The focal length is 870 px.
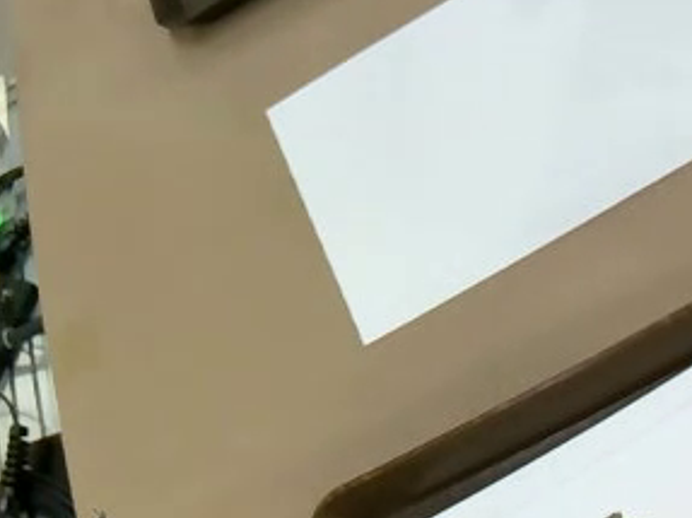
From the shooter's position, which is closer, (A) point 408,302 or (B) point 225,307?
(A) point 408,302

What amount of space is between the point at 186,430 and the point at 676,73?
14.80 inches

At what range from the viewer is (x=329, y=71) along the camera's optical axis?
61.7cm

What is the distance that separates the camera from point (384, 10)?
2.043 feet

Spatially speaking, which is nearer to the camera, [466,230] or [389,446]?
[389,446]

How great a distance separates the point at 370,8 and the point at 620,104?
0.215 metres

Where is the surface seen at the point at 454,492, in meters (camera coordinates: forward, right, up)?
(0.441, 0.056, -0.122)

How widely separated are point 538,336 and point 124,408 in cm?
27.8

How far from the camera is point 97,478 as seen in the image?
55.0 centimetres

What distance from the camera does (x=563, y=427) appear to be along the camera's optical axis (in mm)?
431

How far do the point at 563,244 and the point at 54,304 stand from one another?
0.377 meters

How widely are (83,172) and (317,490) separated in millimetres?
348

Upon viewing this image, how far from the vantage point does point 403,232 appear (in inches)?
20.97

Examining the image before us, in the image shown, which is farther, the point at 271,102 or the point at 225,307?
the point at 271,102

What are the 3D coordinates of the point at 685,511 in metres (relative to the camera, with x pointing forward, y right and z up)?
(0.387, 0.164, -0.122)

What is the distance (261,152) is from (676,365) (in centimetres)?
32.3

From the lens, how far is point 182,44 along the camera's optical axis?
0.702 metres

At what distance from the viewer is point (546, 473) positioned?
1.396ft

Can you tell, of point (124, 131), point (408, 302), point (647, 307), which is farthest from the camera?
point (124, 131)

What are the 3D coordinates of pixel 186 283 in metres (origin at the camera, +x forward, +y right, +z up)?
(0.588, -0.109, -0.016)

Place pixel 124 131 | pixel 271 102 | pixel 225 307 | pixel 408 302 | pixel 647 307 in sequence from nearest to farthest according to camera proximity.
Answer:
pixel 647 307 < pixel 408 302 < pixel 225 307 < pixel 271 102 < pixel 124 131

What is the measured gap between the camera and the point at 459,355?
0.482m

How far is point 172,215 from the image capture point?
2.036ft
